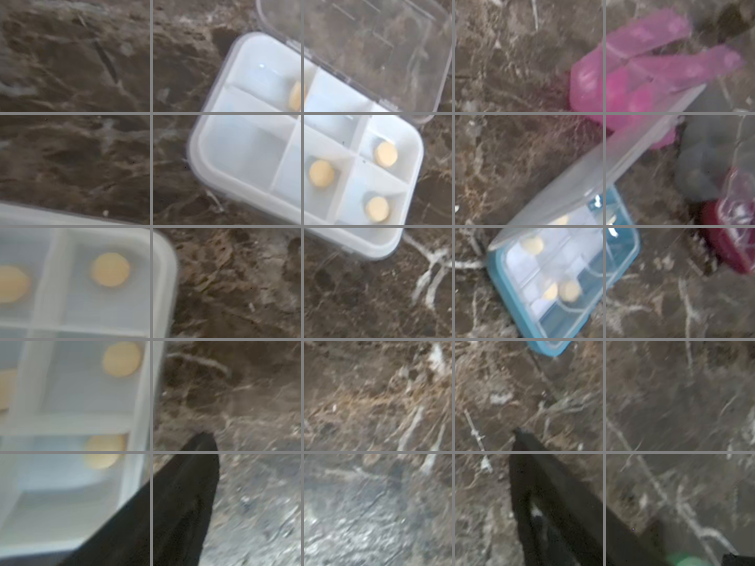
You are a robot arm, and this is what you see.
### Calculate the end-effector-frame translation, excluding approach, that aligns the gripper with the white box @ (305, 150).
Move 2.5 cm to the left and 5.8 cm up to align with the white box @ (305, 150).

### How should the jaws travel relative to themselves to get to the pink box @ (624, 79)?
Approximately 18.3 cm to the right, 8.1 cm up and 20.7 cm forward.

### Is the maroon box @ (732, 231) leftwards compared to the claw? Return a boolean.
false

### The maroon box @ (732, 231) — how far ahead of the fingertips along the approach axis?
Around 19.8 cm to go.

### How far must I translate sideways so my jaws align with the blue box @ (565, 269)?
Looks like 12.5 cm to the right.

